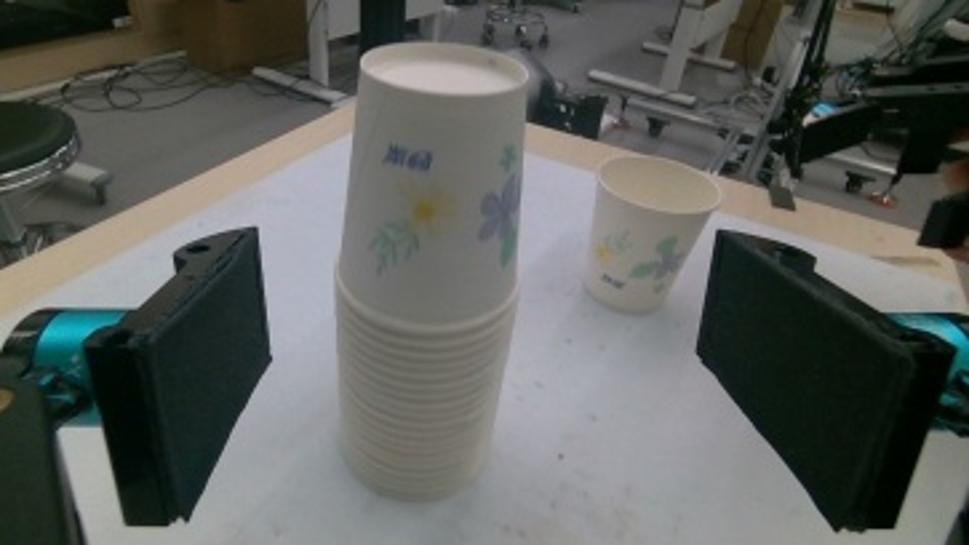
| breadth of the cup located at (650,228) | 58 mm |
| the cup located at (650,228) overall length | 96 mm |
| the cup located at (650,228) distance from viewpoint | 324 mm |
